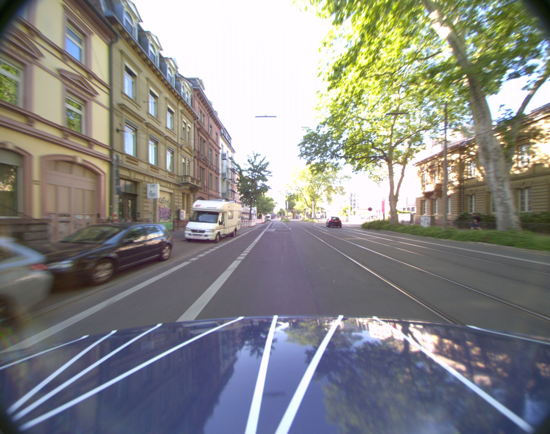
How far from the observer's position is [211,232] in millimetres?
11539

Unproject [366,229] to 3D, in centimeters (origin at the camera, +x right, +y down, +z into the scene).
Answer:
(1120, 123, 2385)

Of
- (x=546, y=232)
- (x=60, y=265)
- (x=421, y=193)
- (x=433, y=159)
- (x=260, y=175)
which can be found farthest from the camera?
(x=260, y=175)

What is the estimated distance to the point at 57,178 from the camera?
29.8 feet

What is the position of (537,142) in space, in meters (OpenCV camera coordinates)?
(23.16, -6.77, 17.09)

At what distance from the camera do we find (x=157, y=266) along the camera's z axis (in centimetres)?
674

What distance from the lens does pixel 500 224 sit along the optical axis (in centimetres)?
1020

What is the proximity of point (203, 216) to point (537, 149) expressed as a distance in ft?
95.3

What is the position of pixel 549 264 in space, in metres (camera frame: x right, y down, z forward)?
(9.14, 1.53, 6.46)

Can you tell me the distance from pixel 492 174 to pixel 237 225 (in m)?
16.5

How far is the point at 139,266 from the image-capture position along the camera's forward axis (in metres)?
5.80

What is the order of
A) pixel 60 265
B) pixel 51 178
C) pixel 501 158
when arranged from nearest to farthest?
pixel 60 265 < pixel 51 178 < pixel 501 158

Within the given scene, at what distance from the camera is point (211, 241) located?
1158 cm

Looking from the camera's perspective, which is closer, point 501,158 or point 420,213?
point 501,158

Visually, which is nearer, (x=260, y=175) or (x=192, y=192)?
(x=192, y=192)

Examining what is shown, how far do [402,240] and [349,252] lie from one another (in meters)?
6.54

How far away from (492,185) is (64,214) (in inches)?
874

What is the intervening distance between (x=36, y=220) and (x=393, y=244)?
17066 mm

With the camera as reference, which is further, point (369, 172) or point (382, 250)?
point (369, 172)

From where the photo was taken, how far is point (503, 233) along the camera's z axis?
9.97 m

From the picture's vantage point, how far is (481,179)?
72.3 ft

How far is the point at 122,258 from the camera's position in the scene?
204 inches

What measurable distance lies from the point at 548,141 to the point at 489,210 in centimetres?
742
